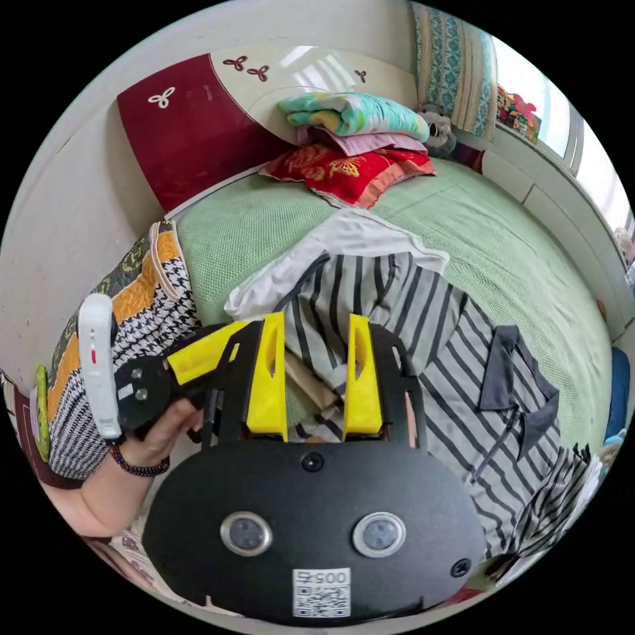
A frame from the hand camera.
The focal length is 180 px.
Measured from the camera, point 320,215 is 487 millimetres away.
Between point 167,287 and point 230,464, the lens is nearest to point 230,464.
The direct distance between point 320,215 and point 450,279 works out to 389 millimetres.
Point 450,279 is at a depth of 358 millimetres.
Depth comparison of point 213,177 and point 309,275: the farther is point 213,177.
